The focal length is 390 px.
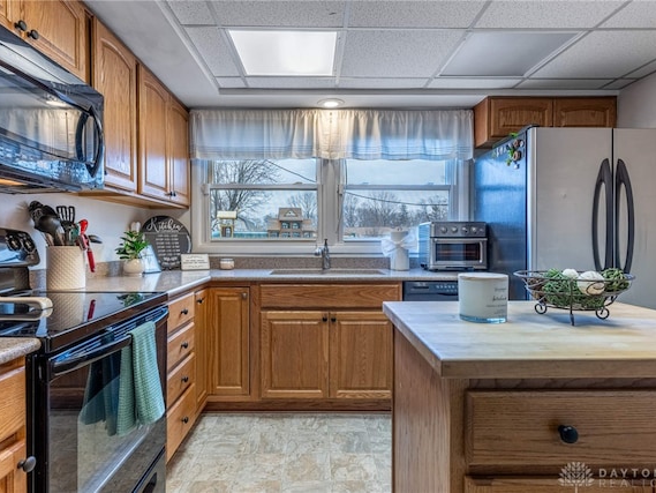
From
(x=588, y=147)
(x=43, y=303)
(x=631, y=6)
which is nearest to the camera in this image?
(x=43, y=303)

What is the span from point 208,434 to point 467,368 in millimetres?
2023

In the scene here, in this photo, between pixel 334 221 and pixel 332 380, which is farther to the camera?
pixel 334 221

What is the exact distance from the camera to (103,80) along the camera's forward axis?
177cm

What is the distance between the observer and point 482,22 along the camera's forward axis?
6.35 ft

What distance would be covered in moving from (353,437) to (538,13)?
7.82ft

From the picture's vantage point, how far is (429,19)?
1.89 meters

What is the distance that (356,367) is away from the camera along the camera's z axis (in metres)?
2.53

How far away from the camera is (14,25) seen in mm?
1250

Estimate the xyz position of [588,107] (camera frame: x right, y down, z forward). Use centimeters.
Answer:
(186, -99, 283)

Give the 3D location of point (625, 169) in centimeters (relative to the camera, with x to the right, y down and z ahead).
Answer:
(167, -44, 224)

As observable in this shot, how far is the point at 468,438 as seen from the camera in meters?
0.75

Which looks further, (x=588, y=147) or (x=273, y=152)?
(x=273, y=152)

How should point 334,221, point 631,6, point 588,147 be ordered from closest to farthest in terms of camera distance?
point 631,6, point 588,147, point 334,221

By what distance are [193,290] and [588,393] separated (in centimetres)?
194

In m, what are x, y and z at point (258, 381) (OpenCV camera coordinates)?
(-0.45, 0.88, 2.52)

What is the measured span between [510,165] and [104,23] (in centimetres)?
236

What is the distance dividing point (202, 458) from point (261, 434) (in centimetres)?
37

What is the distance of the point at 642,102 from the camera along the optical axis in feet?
8.61

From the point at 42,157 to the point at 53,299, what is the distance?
55cm

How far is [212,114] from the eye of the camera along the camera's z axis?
9.69 feet

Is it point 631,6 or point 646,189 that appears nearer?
point 631,6

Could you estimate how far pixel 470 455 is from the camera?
754mm
